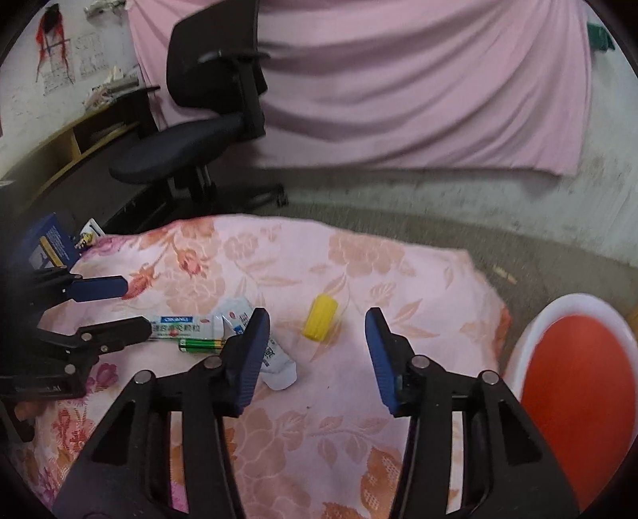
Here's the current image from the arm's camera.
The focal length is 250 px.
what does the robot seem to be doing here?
picking up small items from a table

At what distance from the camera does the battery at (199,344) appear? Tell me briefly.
The battery at (199,344) has a depth from the camera of 5.7 inches.

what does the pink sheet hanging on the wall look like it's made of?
fabric

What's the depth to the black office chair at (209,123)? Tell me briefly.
The range from the camera to the black office chair at (209,123) is 23.2 inches.

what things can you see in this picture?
there's a floral cloth with a toothpaste-like box, a white tube, a green battery and a yellow block on it, plus black gripper jaws, an office chair, a pink sheet on the wall and a round red and white object.

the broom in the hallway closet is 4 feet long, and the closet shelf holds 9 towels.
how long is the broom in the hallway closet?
the broom is 4 feet long.

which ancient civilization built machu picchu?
the inca

